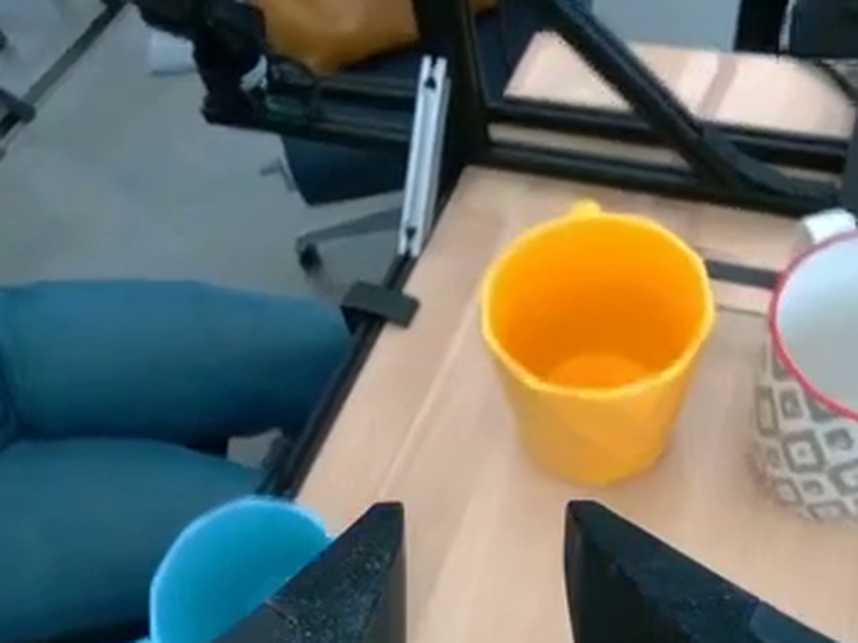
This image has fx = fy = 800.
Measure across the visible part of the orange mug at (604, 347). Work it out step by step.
True size ≈ 8.4 cm
Endpoints: (482, 302), (688, 379)
Size in the image = √((688 − 482)² + (379 − 302)²) = 220 px
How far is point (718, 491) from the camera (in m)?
0.359
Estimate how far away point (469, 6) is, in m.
0.572
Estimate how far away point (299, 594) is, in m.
0.076
